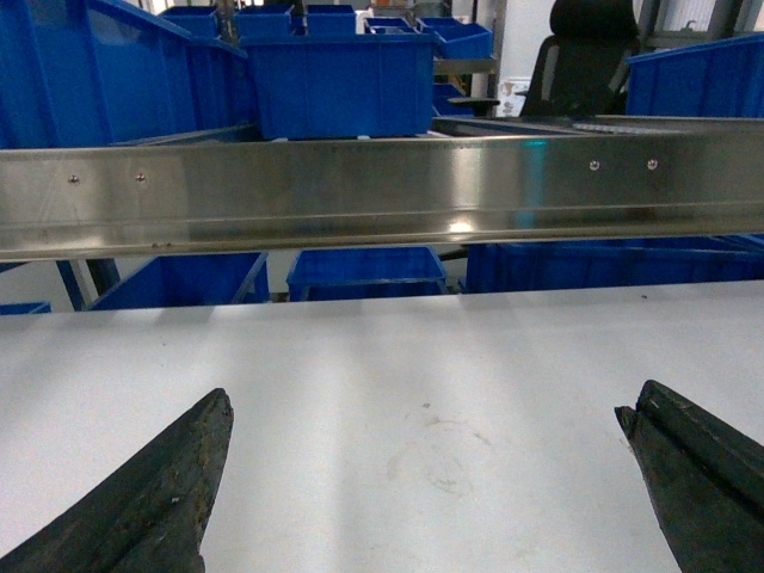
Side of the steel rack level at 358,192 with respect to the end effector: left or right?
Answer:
left
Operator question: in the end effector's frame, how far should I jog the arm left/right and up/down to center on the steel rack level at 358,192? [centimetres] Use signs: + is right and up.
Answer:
(-3.8, -7.2)
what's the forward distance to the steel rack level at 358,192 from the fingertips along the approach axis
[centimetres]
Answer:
35.9
